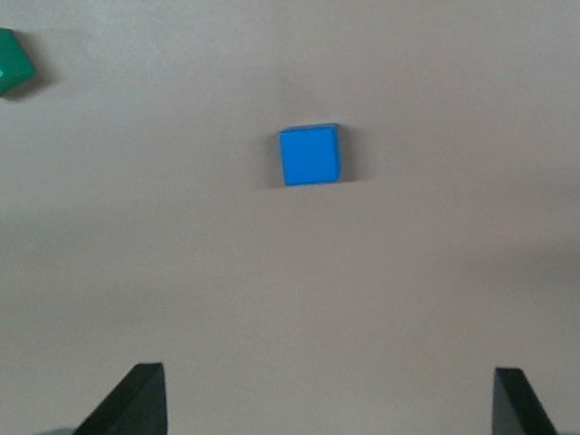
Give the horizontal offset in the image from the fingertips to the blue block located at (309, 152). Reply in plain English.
To be in line with the blue block located at (309, 152), the fingertips should slide 1.7 inches left.
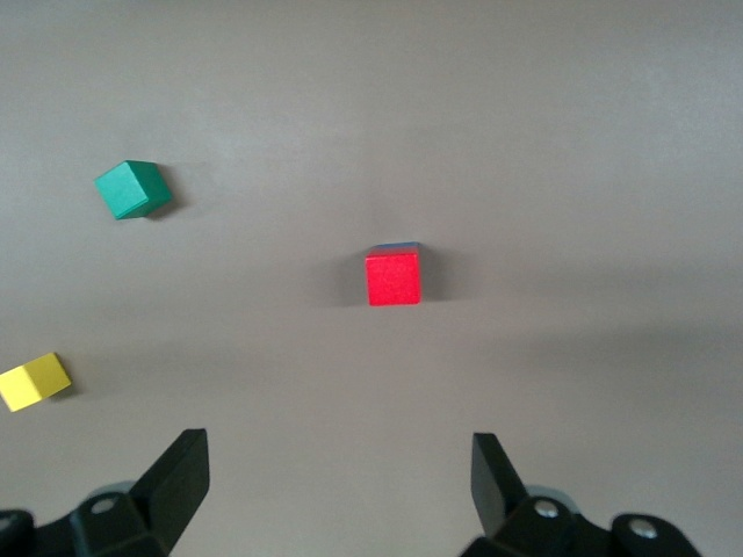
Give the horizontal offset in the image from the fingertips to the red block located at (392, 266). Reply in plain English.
To be in line with the red block located at (392, 266), the fingertips should slide 1.2 inches right.
